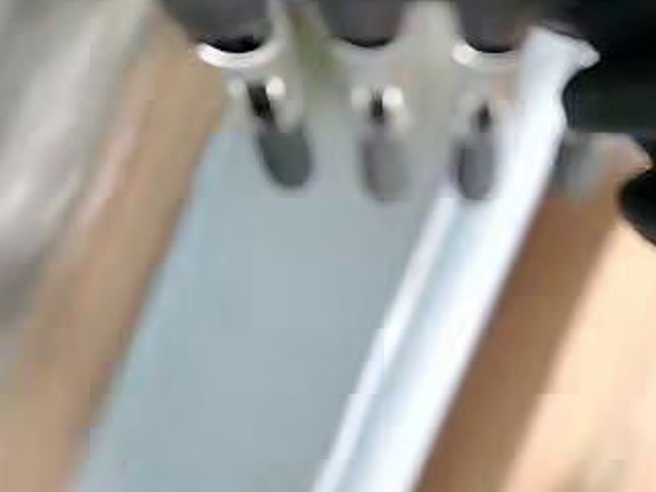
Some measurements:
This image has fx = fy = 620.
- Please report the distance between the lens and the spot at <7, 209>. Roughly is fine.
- About 23 inches.
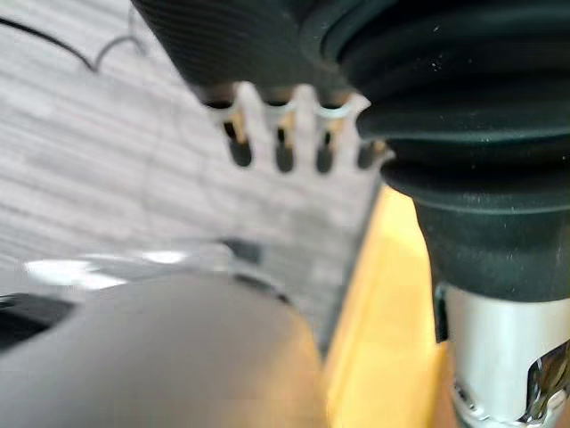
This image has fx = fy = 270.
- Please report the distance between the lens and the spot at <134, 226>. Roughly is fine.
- About 20 inches.
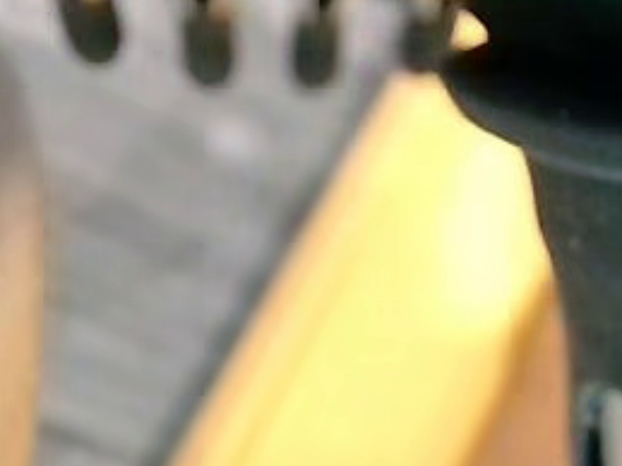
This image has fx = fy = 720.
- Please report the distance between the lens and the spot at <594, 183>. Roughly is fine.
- About 3 inches.
